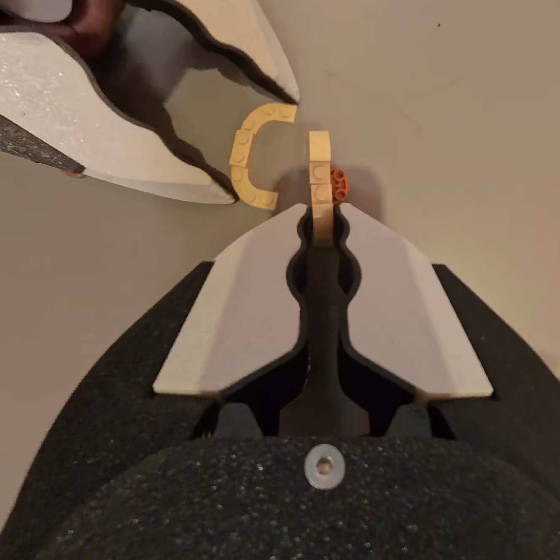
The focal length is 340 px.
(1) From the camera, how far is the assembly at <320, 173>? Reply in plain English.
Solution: It's 12.1 cm away.
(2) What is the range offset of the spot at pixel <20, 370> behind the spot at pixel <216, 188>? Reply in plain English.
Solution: It's 4.9 cm deeper.
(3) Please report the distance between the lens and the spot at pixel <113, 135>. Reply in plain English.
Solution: About 11.6 cm from the camera.
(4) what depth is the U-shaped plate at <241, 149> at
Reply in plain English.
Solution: The depth is 15.3 cm.
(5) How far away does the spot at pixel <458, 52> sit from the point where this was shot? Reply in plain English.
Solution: 12.5 cm from the camera.
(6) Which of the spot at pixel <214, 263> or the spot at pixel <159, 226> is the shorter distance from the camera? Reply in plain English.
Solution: That's the spot at pixel <214, 263>.
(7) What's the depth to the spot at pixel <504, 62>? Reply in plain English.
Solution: It's 12.0 cm away.
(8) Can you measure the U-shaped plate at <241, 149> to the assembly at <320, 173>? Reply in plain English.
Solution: Estimated: 5.0 cm.
